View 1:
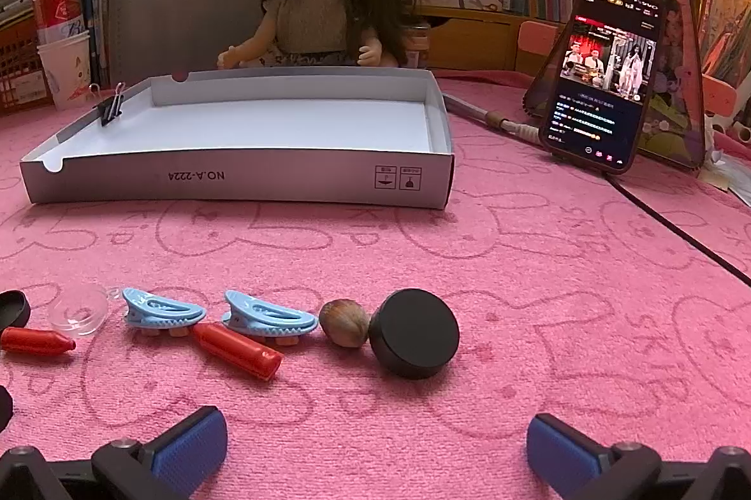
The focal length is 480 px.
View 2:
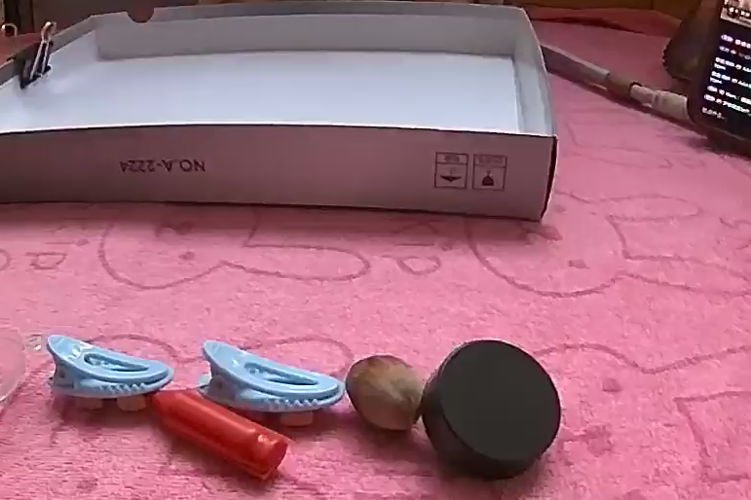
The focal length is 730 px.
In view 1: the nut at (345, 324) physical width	0.02 meters
